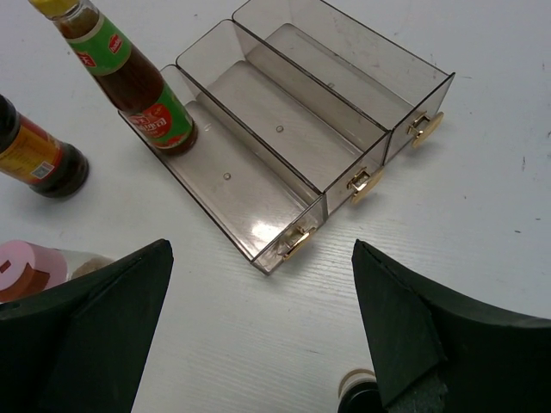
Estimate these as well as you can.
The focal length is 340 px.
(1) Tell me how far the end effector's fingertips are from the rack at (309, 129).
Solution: 24.5 cm.
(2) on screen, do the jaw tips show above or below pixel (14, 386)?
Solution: Above.
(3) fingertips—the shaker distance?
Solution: 19.9 cm.
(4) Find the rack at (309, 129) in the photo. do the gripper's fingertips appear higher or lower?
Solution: Lower.
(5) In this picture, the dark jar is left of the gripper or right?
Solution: Left.
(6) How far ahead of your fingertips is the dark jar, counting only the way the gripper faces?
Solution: 17.1 cm.
